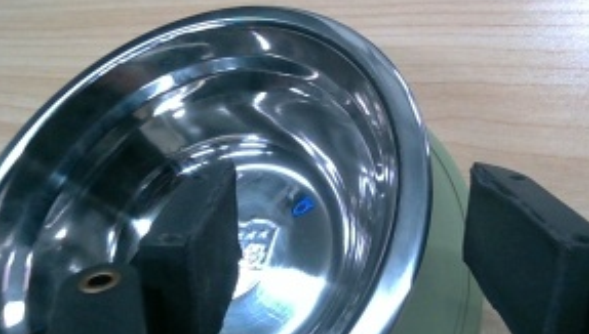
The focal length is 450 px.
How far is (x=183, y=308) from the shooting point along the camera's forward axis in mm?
71

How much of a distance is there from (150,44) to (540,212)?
14.0cm

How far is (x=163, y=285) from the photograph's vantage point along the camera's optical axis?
7.0cm

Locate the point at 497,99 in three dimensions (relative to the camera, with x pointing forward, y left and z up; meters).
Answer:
(0.156, -0.072, 0.024)

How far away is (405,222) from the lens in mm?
81

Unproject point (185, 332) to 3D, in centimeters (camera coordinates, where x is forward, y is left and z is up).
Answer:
(7.2, 1.7, -2.7)

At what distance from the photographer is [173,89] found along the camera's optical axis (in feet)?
0.566

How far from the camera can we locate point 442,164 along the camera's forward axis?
0.146 metres

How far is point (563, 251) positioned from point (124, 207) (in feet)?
0.514

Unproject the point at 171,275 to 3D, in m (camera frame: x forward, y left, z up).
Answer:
(0.069, 0.019, -0.017)

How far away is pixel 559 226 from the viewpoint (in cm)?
6.9

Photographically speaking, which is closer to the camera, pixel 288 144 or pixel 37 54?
pixel 288 144

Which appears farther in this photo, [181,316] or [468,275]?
[468,275]

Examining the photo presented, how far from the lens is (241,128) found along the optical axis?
6.67 inches

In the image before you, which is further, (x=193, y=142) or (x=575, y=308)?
(x=193, y=142)

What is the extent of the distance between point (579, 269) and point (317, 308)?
6.9 centimetres

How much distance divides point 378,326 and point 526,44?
0.451 ft

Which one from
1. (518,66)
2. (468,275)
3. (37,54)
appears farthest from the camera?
(37,54)

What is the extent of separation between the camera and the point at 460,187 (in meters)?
0.139

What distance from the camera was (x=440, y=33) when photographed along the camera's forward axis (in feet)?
0.592

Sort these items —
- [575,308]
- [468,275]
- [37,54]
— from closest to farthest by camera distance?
[575,308], [468,275], [37,54]

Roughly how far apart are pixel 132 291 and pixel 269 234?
0.084 meters

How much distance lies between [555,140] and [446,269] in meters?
0.057
